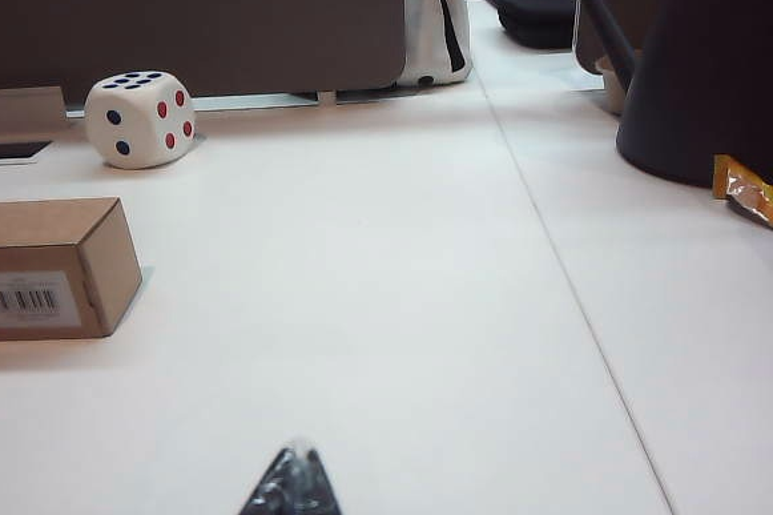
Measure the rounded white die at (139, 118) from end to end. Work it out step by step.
Real size ≈ 10.5 cm
Endpoints: (139, 71), (139, 168)
Apparent size = 168 − 71 = 97 px
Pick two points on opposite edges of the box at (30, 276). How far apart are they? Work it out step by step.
Real size ≈ 9.1 cm
Endpoints: (28, 201), (32, 338)
Apparent size = √((32 − 28)² + (338 − 201)²) = 137 px
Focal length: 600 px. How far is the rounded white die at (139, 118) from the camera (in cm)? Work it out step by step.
Distance from the camera = focal length × real size / apparent size = 600 × 10.5 / 97 = 64.9 cm
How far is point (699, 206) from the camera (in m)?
0.48
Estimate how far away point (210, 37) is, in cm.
73.0
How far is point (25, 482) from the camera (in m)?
0.29
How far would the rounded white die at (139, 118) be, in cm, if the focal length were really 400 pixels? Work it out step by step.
Distance from the camera = focal length × real size / apparent size = 400 × 10.5 / 97 = 43.3 cm
